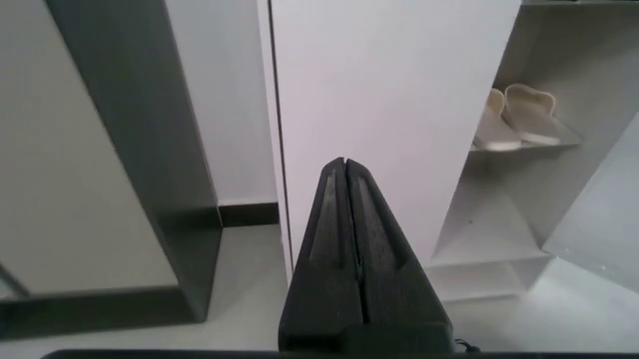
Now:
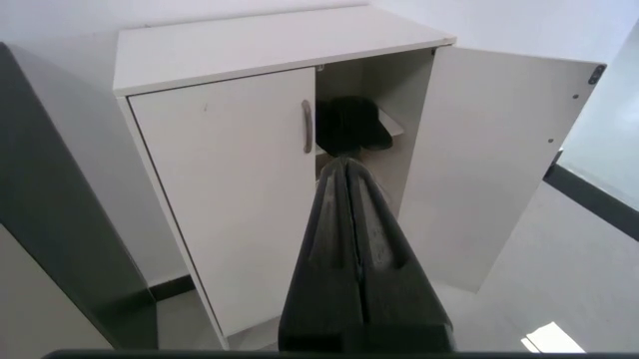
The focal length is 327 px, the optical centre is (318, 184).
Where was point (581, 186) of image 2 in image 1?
out of view
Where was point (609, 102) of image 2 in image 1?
out of view
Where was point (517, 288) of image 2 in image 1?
out of view
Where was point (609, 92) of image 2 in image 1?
out of view
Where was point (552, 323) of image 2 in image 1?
out of view
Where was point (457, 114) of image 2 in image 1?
out of view
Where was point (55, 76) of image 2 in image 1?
out of view
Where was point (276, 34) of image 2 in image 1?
out of view
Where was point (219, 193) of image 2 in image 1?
out of view
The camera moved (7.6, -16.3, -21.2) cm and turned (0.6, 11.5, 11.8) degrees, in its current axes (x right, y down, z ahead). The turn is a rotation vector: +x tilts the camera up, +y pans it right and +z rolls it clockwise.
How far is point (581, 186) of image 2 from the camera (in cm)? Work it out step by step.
In image 1: out of view, so can't triangulate
Depth ~ 118.7 cm
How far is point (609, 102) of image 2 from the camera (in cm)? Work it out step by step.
In image 1: out of view, so can't triangulate
Depth ~ 107.5 cm
